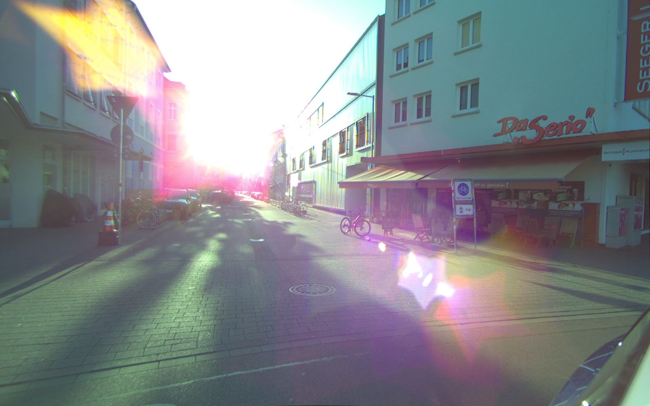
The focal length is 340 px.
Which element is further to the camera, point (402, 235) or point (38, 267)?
point (402, 235)

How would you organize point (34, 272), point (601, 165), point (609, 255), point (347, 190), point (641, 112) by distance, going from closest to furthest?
point (34, 272) < point (609, 255) < point (601, 165) < point (641, 112) < point (347, 190)

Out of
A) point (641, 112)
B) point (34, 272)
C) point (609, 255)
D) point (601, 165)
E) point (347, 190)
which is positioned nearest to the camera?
point (34, 272)

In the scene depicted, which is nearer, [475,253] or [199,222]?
[475,253]

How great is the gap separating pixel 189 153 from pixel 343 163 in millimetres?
31237

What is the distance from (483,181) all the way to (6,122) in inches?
554

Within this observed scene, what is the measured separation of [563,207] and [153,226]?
15.2 m

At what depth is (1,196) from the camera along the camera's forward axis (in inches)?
432

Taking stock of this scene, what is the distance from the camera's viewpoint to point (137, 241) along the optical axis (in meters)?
10.0

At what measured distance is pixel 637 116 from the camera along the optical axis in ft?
43.8

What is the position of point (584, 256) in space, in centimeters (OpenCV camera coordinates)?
(725, 152, 926)

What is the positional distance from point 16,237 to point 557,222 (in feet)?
56.2

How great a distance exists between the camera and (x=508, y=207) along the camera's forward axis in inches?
528

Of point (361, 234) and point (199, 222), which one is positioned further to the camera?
point (199, 222)

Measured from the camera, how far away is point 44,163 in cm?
1222

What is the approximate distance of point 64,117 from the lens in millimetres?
13079

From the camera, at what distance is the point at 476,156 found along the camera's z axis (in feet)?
50.0

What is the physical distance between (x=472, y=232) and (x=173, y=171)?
35169 millimetres

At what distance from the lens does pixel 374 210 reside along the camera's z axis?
1980cm

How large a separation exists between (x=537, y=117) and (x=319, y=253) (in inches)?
343

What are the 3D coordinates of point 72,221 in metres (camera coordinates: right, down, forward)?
(-9.08, 0.80, 12.28)

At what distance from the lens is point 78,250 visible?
8.24 meters

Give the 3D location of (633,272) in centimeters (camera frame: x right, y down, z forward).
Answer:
(692, 155, 743)
